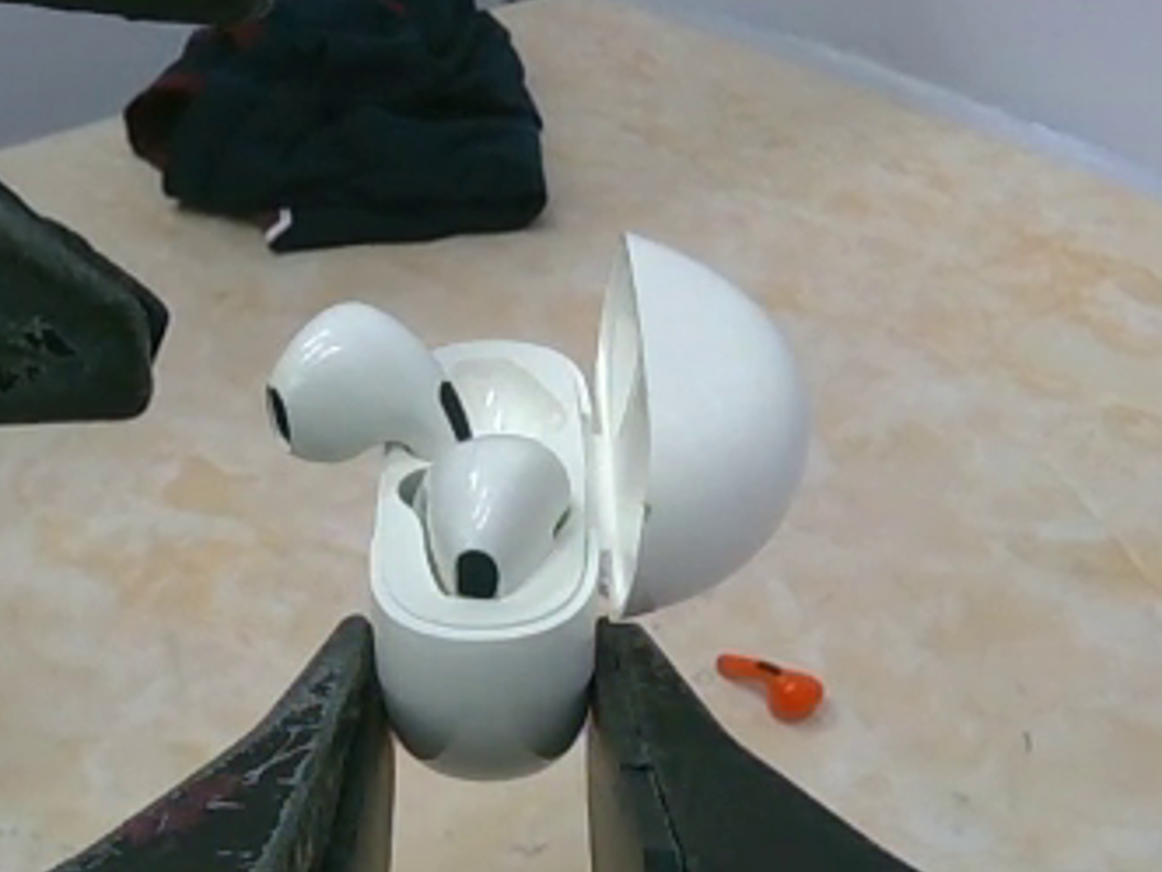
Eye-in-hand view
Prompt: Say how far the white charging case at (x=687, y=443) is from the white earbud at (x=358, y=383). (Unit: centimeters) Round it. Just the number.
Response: 3

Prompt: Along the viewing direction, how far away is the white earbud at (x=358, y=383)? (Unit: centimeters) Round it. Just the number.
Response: 13

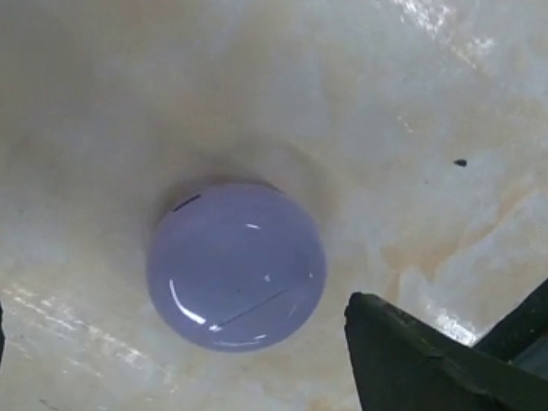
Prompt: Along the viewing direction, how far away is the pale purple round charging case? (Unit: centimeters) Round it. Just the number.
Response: 16

